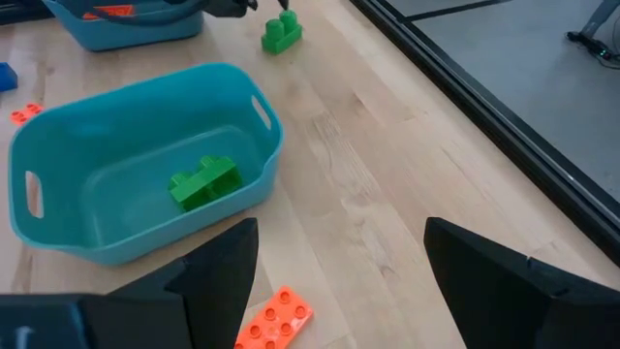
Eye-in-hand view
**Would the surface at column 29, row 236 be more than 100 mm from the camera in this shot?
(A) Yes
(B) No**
(A)

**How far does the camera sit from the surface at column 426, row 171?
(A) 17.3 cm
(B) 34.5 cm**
(B)

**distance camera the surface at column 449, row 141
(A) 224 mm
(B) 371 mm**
(B)

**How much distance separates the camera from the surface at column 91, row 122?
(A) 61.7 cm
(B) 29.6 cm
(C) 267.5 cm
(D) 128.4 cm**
(B)

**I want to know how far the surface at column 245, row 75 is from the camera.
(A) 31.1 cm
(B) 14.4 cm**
(A)

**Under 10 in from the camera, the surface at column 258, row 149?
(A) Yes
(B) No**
(B)

